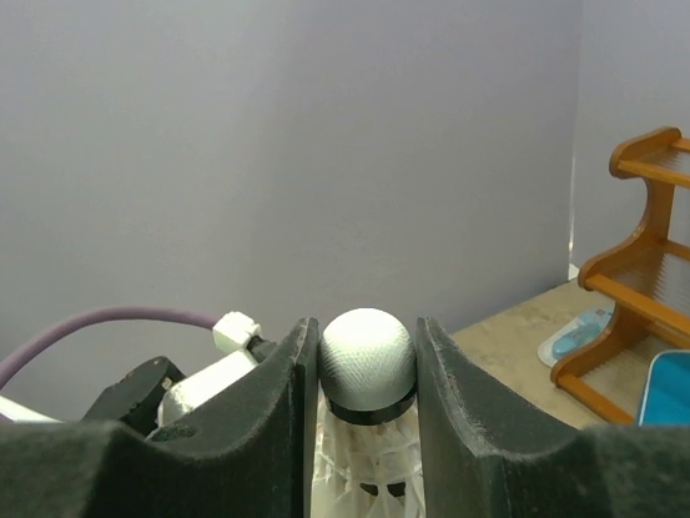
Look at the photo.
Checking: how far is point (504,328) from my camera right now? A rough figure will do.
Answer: Approximately 826 mm
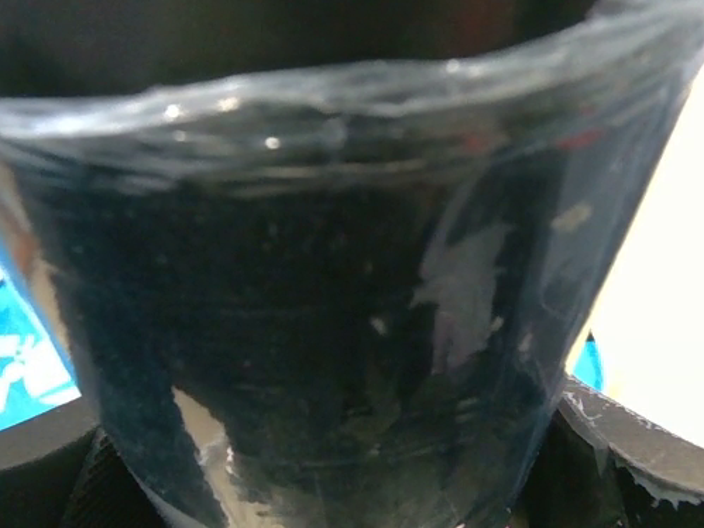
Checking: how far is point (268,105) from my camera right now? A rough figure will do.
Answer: Approximately 46 mm
